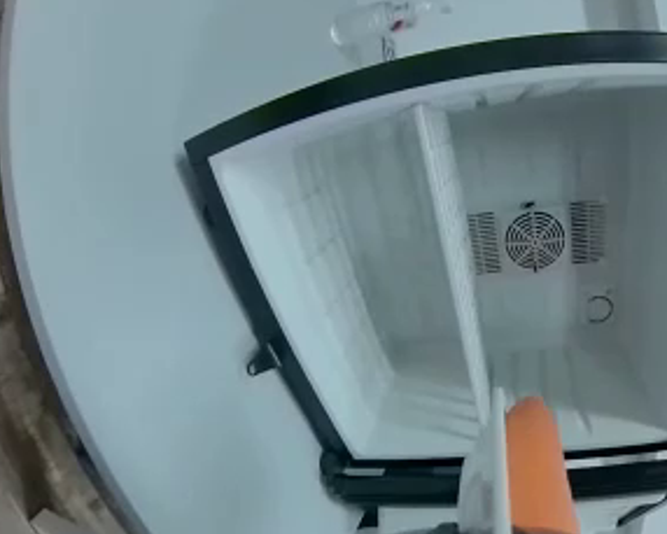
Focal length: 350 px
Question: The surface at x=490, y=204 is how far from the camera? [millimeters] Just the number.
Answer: 432

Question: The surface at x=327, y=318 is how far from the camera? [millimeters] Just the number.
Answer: 435

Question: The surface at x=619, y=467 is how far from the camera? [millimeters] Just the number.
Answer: 250

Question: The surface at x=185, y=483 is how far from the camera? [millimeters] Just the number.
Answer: 281

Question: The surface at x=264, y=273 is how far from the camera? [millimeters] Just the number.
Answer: 353

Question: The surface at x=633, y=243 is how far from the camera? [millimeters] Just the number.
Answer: 344

